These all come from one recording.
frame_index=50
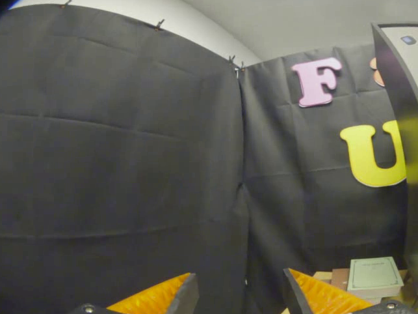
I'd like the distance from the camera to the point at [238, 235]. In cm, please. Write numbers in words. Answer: Ninety-seven centimetres.
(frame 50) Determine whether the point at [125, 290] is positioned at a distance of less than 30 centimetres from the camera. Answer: Nope.
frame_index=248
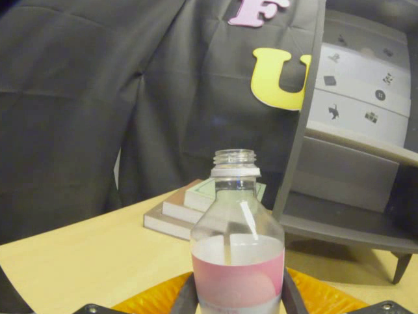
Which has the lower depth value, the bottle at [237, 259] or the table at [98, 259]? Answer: The bottle.
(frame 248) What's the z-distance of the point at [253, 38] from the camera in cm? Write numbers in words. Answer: Eighty-four centimetres.
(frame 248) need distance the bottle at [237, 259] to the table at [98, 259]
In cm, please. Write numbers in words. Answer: Thirty-seven centimetres.
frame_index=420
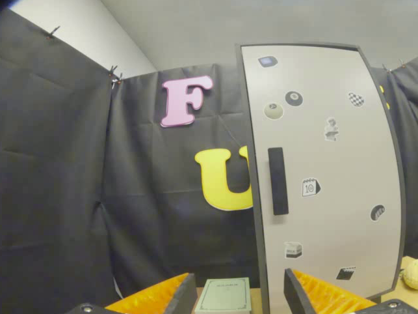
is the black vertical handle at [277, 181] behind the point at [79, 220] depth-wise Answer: Nope.
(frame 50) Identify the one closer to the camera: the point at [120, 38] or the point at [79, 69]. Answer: The point at [79, 69].
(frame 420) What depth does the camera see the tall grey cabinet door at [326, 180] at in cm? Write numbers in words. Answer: Forty-one centimetres.
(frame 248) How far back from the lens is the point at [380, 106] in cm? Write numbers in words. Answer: Forty-nine centimetres.
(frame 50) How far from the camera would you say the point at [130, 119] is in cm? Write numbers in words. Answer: Seventy-four centimetres.
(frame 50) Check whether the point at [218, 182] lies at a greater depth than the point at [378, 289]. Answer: Yep.
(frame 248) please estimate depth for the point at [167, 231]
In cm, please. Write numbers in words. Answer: Forty-nine centimetres.
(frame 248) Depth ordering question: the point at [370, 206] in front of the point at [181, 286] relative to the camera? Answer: Nope.
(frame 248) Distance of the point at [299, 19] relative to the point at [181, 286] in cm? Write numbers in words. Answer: One hundred twenty-one centimetres.
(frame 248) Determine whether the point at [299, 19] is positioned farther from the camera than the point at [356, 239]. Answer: Yep.
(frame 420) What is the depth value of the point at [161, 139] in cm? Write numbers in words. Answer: One hundred seven centimetres.
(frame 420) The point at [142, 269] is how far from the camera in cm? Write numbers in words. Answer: Ninety centimetres.
